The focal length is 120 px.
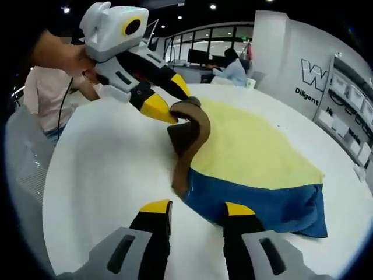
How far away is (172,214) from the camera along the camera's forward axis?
0.109 metres

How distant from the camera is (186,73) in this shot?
6.782 ft

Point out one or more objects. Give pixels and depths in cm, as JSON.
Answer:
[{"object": "counter", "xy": [105, 175], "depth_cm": 12.9}]

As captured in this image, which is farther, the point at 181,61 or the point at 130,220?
the point at 181,61

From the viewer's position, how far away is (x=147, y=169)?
14.9 centimetres

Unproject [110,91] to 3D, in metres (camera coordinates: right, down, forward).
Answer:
(-0.095, -0.062, 0.108)

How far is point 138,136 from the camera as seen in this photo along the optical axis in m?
0.201

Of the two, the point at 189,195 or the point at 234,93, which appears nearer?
the point at 189,195

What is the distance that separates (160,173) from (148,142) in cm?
6.7

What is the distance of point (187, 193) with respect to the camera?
0.426ft

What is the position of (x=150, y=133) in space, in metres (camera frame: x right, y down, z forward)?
(-0.077, -0.023, 0.212)

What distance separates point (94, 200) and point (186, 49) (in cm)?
595.0

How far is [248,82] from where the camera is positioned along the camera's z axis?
759 millimetres

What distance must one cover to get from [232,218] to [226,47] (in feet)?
13.935

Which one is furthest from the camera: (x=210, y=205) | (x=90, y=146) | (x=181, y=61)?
(x=181, y=61)

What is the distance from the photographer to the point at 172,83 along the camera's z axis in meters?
0.150

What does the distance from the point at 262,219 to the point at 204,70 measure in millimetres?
2305

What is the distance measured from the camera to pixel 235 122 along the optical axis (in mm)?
276
